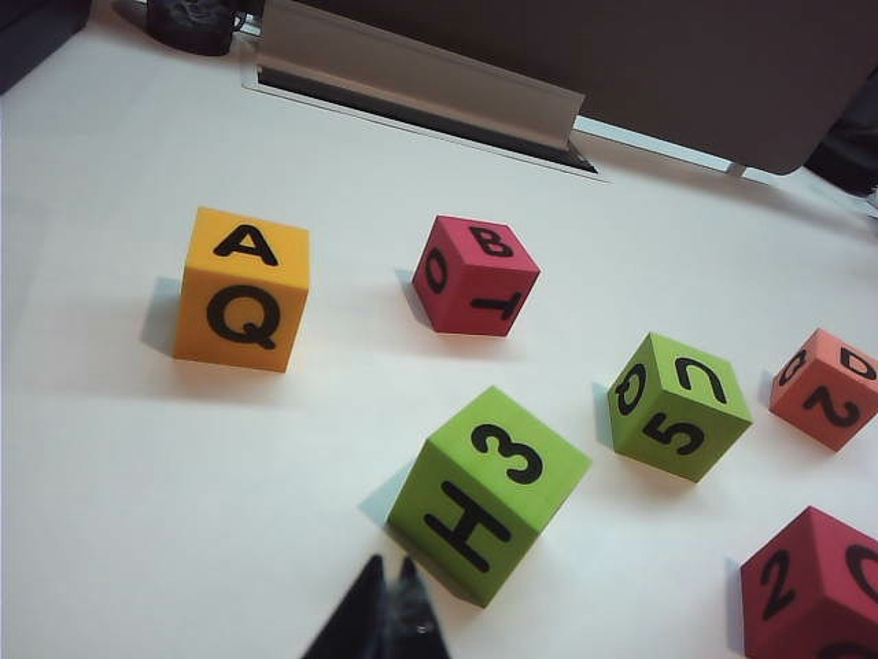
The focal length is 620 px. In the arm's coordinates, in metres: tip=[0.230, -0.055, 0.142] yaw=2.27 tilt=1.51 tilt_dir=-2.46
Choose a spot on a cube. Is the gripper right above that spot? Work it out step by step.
Cube: pixel (678, 405)
Where the gripper would land: below the picture
Offset right in the picture: about 0.152 m
Offset up in the picture: about 0.187 m
Picture right, in the arm's axes = (cos(yaw), sin(yaw)) = (cos(2.27), sin(2.27)) = (-0.644, 0.765)
Picture up, in the arm's axes = (-sin(yaw), cos(yaw)) = (-0.765, -0.644)
Move = offset right * picture right + offset up * picture up = 0.152 * (-0.644, 0.765) + 0.187 * (-0.765, -0.644) = (-0.241, -0.004) m
New position = tip + move = (0.230, -0.055) + (-0.241, -0.004) = (-0.011, -0.059) m
Length of the move = sqrt((-0.241)^2 + (-0.004)^2) = 0.241 m
Lined up (within 0.02 m)? 0.241 >= 0.02, so no
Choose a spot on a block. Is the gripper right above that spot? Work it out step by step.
Block: pixel (244, 275)
Where the gripper would land: below the picture
Offset right in the picture: about -0.064 m
Offset up in the picture: about 0.174 m
Picture right, in the arm's axes = (cos(yaw), sin(yaw)) = (cos(2.27), sin(2.27)) = (-0.644, 0.765)
Picture up, in the arm's axes = (-sin(yaw), cos(yaw)) = (-0.765, -0.644)
Move = offset right * picture right + offset up * picture up = -0.064 * (-0.644, 0.765) + 0.174 * (-0.765, -0.644) = (-0.092, -0.161) m
New position = tip + move = (0.230, -0.055) + (-0.092, -0.161) = (0.138, -0.216) m
Length of the move = sqrt((-0.092)^2 + (-0.161)^2) = 0.185 m
Lined up (within 0.02 m)? 0.185 >= 0.02, so no
